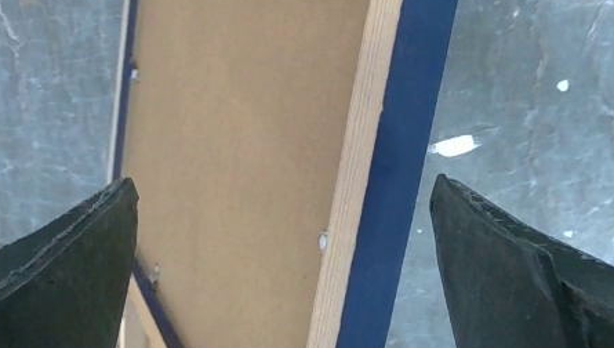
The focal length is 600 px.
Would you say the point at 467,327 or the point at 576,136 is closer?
the point at 467,327

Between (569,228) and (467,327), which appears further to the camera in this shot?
(569,228)

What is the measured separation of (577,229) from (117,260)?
348 mm

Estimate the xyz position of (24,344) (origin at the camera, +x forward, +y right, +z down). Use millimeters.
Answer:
(85, -40, 24)

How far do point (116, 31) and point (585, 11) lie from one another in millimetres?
336

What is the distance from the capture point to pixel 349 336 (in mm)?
154

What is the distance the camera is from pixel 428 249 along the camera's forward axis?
43.1cm

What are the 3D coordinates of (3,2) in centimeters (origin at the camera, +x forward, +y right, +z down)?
(47.8, -25.3, -14.3)

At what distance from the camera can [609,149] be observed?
0.38 m

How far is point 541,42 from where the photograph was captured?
378 millimetres

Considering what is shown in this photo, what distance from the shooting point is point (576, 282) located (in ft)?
0.28

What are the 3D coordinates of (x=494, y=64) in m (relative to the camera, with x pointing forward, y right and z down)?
(0.389, 0.122, -0.072)

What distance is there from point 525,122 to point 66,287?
34.9 cm

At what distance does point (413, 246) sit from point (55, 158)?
301mm

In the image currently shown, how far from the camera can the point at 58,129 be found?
49.2 centimetres

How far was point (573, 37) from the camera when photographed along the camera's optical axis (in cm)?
37.3

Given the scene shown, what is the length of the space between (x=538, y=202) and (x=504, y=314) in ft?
1.06

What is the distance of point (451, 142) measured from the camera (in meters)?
0.41

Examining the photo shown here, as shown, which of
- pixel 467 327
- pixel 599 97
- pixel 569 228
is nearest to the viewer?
pixel 467 327

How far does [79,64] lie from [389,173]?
39.6 cm

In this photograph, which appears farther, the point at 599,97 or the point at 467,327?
the point at 599,97

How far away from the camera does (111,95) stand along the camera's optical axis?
1.545 ft

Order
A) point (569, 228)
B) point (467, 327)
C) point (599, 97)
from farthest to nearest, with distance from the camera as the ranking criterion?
point (569, 228) → point (599, 97) → point (467, 327)
